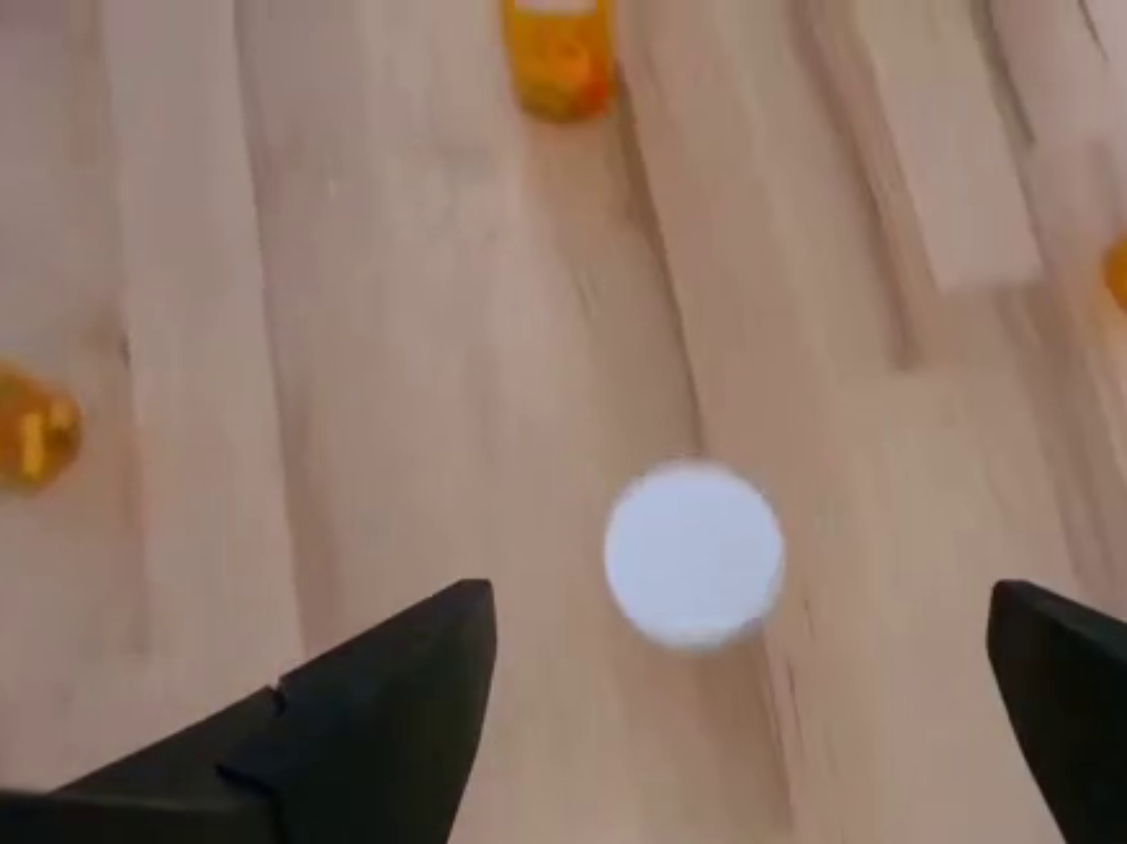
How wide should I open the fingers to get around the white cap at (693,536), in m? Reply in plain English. Probably around 0.044 metres.
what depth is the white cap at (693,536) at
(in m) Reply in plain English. The white cap at (693,536) sits about 0.207 metres away.
